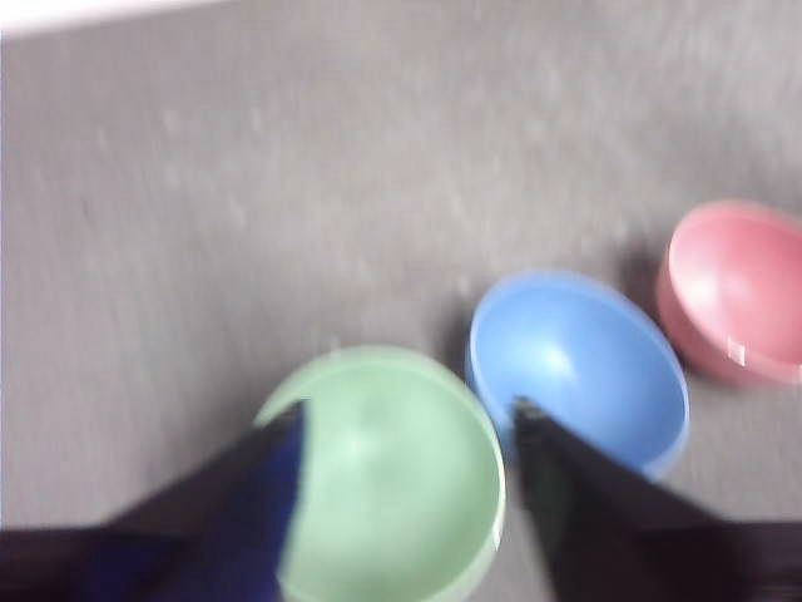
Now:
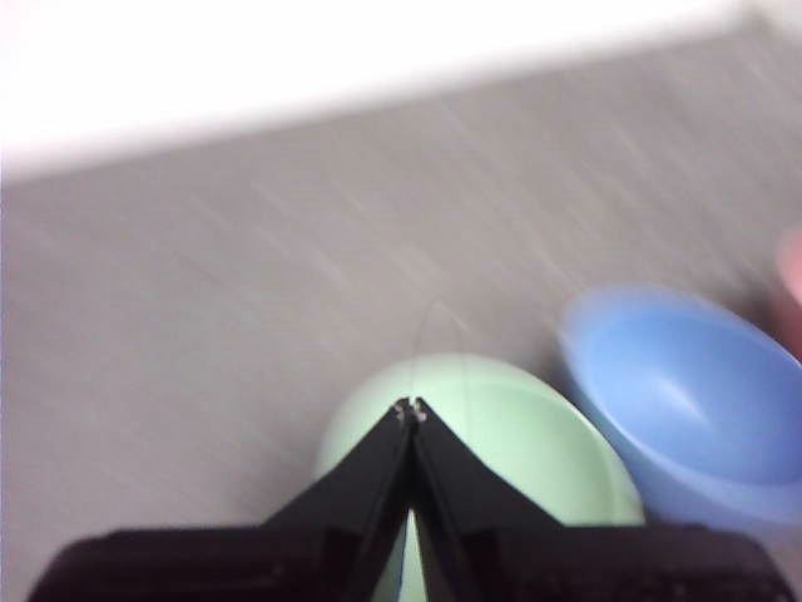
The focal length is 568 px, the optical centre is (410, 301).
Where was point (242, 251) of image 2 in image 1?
[121, 181]
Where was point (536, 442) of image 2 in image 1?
[432, 414]
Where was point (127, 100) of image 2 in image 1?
out of view
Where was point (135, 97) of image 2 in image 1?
out of view
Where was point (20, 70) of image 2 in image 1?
out of view
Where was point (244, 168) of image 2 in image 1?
[112, 67]
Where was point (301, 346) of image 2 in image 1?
[200, 301]
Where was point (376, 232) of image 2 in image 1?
[272, 160]
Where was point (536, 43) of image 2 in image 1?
out of view
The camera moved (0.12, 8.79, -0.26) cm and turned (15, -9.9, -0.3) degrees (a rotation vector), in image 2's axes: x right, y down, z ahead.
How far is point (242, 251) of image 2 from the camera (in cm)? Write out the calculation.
Match in image 1: (121, 181)
Lens distortion: small
Without the rotation = (121, 181) rotated by (-15, 9.9, 0.3) degrees = (240, 334)
Parallax in y = 334 − 251 = 83 px
Pixels from centre = 334 − 301 = 33 px
Depth = (focal length × move down − pixels from centre × move ahead) / parallax = (568 × 8.79 − 33 × (-0.26)) / 83 = (4992.72 − (-8.58)) / 83 = 5001.3 / 83 = 60.3 cm
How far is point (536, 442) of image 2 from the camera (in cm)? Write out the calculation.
Match in image 1: (432, 414)
Lens distortion: small
Without the rotation = (432, 414) rotated by (-15, 9.9, 0.3) degrees = (538, 587)
Parallax in y = 587 − 442 = 145 px
Pixels from centre = 587 − 301 = 286 px
Depth = (focal length × move down − pixels from centre × move ahead) / parallax = (568 × 8.79 − 286 × (-0.26)) / 145 = (4992.72 − (-74.36)) / 145 = 5067.08 / 145 = 34.9 cm
